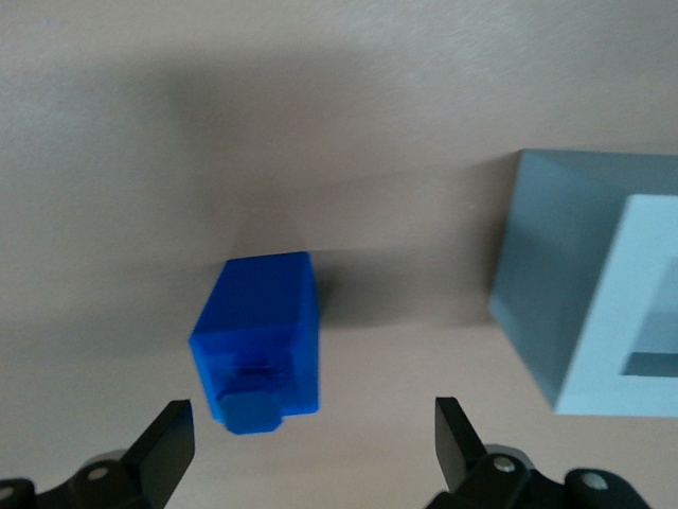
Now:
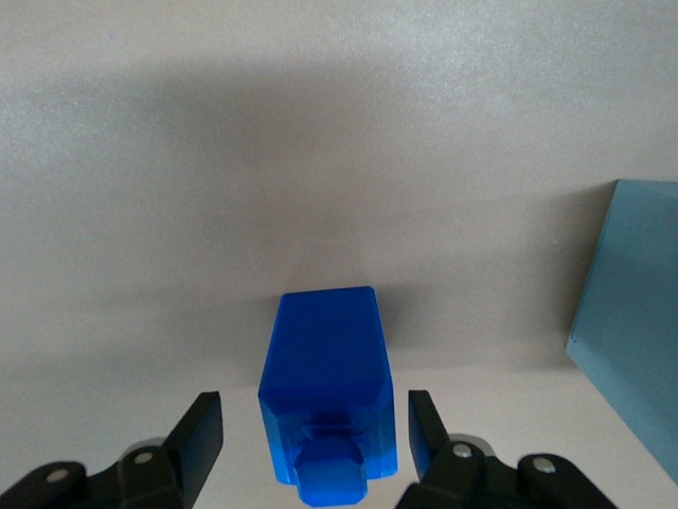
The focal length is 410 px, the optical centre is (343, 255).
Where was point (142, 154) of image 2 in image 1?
[86, 130]
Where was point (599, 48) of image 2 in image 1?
[497, 29]
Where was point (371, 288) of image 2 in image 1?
[306, 253]
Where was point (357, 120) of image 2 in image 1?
[284, 97]
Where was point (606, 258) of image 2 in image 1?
[515, 221]
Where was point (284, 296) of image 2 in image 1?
[228, 261]
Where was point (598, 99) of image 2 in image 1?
[500, 76]
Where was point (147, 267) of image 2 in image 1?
[99, 237]
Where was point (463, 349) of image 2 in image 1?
[395, 308]
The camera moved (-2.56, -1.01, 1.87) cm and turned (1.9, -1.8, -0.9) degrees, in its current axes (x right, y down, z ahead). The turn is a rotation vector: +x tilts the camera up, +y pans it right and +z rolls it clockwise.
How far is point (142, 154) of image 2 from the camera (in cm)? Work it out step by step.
Same point in image 1: (86, 130)
Lens distortion: small
Without the rotation = (86, 130) rotated by (-1.9, 1.8, 0.9) degrees = (108, 143)
Parallax in x = 108 - 142 = -34 px
Pixels from centre = 108 - 343 = -235 px
Depth = (focal length × move right - pixels from centre × move ahead) / parallax = (410 × (-2.56) - (-235) × 1.87) / (-34) = (-1049.6 - (-439.45)) / (-34) = -610.15 / (-34) = 17.9 cm
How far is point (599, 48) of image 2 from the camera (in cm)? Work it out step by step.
Same point in image 1: (497, 29)
Lens distortion: small
Without the rotation = (497, 29) rotated by (-1.9, 1.8, 0.9) degrees = (512, 46)
Parallax in x = 512 - 599 = -87 px
Pixels from centre = 512 - 343 = 169 px
Depth = (focal length × move right - pixels from centre × move ahead) / parallax = (410 × (-2.56) - 169 × 1.87) / (-87) = (-1049.6 - 316.03) / (-87) = -1365.63 / (-87) = 15.7 cm
